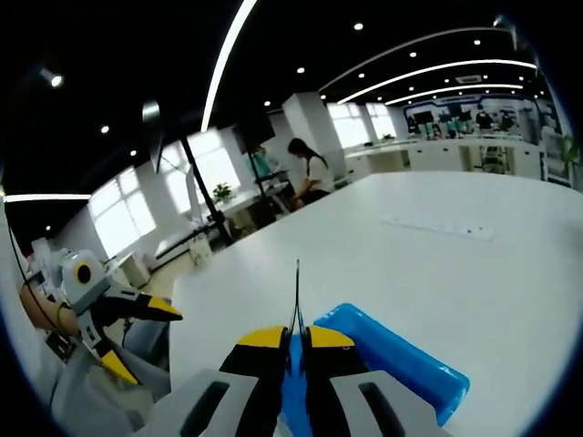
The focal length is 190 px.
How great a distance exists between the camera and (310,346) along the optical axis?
76mm

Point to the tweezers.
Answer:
(297, 300)

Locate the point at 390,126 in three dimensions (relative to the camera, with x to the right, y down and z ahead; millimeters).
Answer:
(3225, -3622, 5119)

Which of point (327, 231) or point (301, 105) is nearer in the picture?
point (327, 231)

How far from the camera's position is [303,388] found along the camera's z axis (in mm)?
156

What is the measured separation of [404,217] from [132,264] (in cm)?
407.3

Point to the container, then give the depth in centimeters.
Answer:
[392, 360], 14.2 centimeters

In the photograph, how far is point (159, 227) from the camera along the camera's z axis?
3476mm

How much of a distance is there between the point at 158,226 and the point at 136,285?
1.39 m

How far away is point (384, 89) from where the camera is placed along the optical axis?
3878 mm

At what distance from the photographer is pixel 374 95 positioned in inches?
167.86

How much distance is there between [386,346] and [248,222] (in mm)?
2836

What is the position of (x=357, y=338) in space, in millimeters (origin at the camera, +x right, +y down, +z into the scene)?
(74, 123, 193)

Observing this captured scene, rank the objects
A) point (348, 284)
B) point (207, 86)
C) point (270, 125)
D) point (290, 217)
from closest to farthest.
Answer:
point (348, 284) → point (290, 217) → point (270, 125) → point (207, 86)

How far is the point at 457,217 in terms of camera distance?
0.34 meters

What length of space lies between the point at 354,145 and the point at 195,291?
5.61m

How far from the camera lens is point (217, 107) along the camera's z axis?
10.176 feet

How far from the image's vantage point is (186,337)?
29.4cm

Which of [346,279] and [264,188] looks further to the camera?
[264,188]
